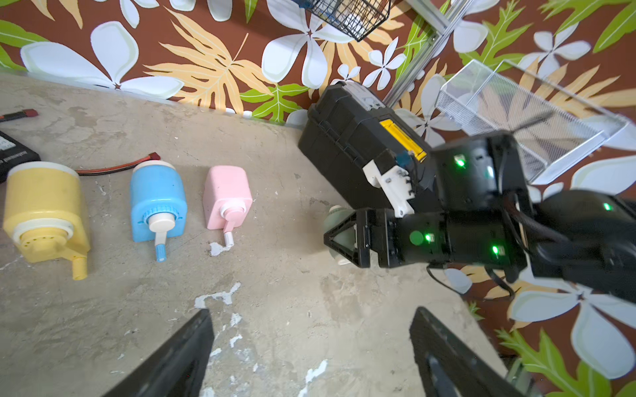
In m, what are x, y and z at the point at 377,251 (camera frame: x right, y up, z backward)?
(0.074, -0.064, -0.267)

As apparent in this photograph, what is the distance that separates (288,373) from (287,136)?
0.495m

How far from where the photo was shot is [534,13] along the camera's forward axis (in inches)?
19.57

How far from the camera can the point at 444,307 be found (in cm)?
51.2

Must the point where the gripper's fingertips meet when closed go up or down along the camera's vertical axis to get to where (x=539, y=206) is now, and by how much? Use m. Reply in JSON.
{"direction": "up", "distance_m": 0.040}

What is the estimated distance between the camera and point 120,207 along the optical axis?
305mm

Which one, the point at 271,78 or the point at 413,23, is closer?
the point at 271,78

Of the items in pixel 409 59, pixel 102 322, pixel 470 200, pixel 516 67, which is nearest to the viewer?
pixel 470 200

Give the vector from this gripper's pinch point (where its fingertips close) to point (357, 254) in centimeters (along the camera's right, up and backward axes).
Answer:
(5.3, -2.0, -18.7)

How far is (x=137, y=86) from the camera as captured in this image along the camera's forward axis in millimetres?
462

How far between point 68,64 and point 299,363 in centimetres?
60.6

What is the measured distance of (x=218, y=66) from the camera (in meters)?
0.494

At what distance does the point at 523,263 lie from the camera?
203 millimetres

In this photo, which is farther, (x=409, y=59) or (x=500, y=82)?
(x=409, y=59)

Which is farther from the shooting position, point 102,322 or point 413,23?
point 413,23

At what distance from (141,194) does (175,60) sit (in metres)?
0.340

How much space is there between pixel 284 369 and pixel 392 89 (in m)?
0.782

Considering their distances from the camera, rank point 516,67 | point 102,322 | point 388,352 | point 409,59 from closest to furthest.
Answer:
point 102,322, point 388,352, point 516,67, point 409,59

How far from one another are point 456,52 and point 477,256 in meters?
0.645

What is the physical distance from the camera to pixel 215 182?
0.312 m

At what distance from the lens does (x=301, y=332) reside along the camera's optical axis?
1.065 feet

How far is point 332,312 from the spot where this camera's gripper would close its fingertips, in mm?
304

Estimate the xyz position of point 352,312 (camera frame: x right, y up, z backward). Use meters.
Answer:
(0.065, -0.191, -0.386)

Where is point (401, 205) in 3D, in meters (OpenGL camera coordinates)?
(0.114, -0.013, -0.295)

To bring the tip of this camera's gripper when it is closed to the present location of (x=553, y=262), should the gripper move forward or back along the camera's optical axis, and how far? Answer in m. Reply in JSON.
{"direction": "forward", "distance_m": 0.076}

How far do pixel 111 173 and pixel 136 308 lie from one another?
19.3cm

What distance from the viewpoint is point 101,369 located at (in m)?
0.214
